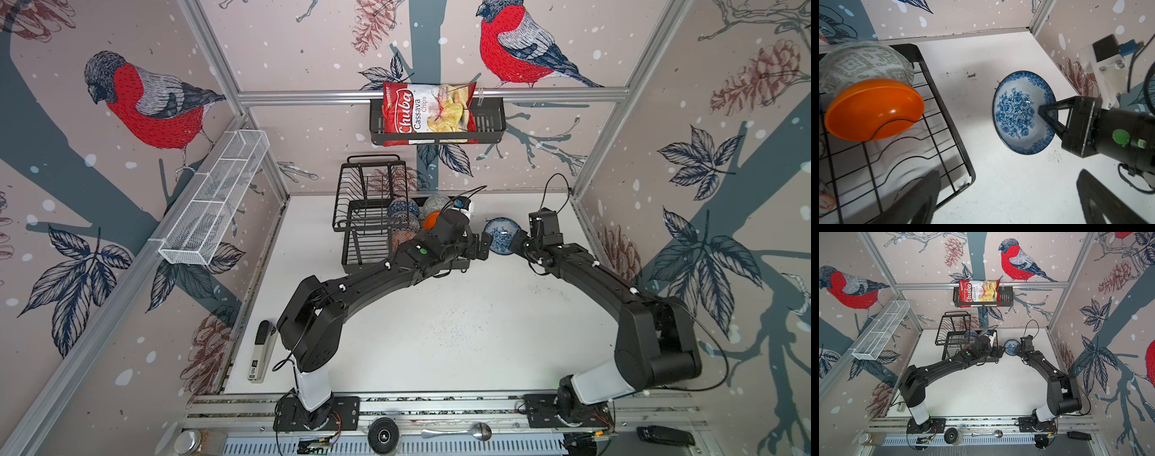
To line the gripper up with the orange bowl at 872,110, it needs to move 20.9 centimeters left.
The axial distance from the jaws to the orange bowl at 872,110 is 12.3 centimeters.
